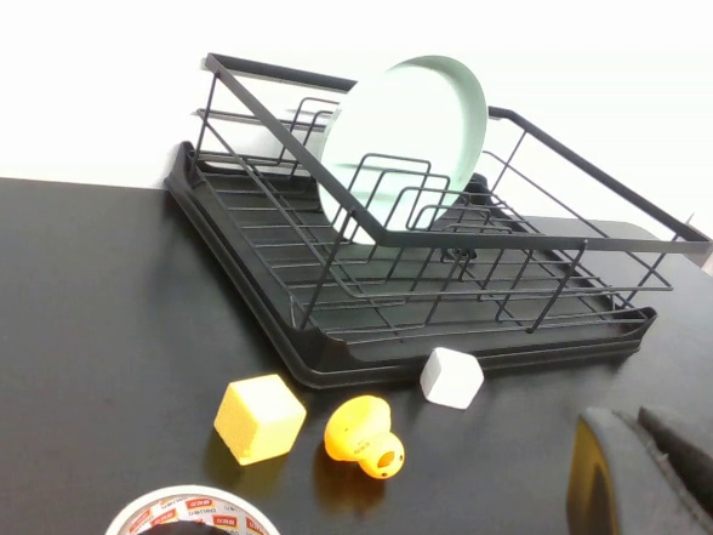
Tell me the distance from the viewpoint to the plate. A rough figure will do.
30 inches
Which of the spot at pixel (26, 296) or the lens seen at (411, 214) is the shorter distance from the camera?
not visible
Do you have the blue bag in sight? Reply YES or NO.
NO
